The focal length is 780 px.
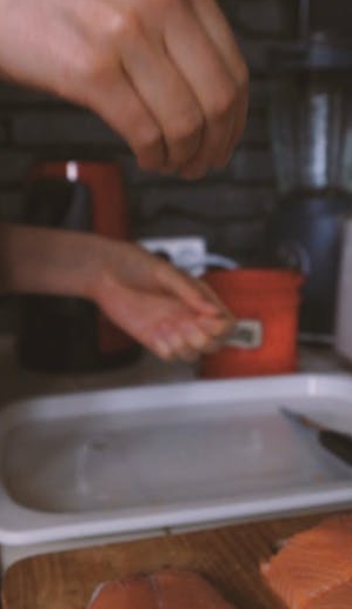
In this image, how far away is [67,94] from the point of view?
0.50 metres

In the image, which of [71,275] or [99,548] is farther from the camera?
[71,275]

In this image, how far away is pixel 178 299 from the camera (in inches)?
42.5

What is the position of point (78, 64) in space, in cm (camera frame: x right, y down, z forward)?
(-6, -14, 48)

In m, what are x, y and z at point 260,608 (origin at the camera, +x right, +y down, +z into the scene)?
(0.07, 0.26, 0.66)

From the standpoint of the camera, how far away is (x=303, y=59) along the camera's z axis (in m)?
1.65

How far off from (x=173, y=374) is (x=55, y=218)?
34cm

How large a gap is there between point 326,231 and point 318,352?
0.24 meters

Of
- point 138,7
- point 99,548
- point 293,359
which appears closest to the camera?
point 138,7

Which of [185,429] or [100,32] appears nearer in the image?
[100,32]

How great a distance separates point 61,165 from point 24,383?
38cm

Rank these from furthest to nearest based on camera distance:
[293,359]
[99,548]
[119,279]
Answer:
1. [293,359]
2. [119,279]
3. [99,548]

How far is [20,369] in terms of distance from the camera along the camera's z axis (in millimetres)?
1440

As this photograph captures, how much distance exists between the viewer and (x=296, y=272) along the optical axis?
4.40 feet

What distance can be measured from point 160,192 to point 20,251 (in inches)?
25.7

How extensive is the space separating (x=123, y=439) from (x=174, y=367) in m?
0.36

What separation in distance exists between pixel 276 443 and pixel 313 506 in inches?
9.6

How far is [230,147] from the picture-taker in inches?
23.3

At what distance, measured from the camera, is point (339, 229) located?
1.46 m

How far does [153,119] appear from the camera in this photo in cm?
52

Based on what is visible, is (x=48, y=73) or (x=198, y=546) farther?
(x=198, y=546)

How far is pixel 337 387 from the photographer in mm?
1248

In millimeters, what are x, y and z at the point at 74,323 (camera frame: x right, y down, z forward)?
(-174, 34, 1344)
